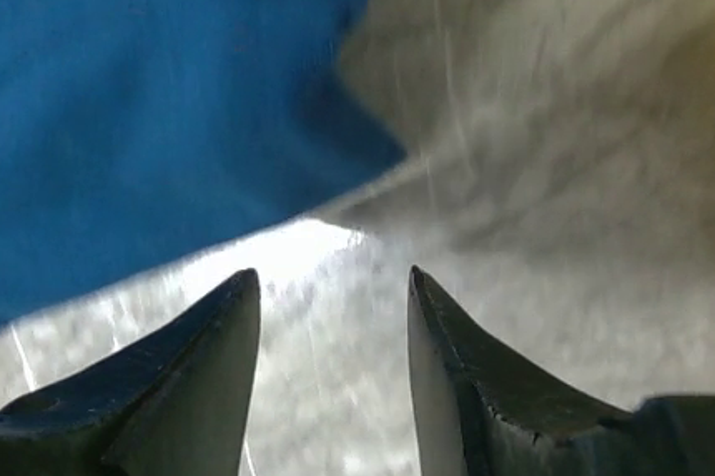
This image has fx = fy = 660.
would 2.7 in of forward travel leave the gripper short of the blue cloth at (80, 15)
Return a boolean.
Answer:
False
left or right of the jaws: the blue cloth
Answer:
left
